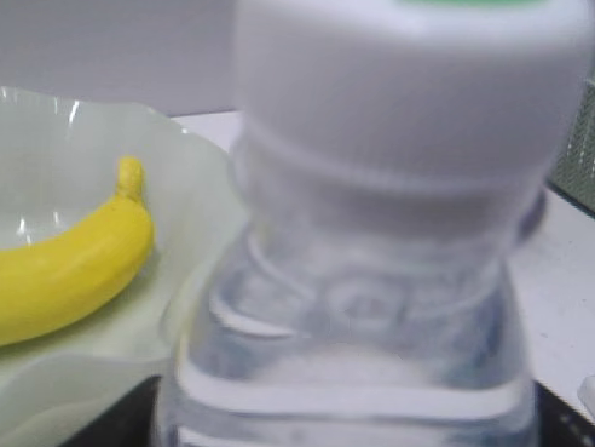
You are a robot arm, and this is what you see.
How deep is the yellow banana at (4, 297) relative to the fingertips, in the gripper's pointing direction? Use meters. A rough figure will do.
About 0.10 m.
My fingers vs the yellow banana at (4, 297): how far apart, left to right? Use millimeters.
It's 121 mm left.
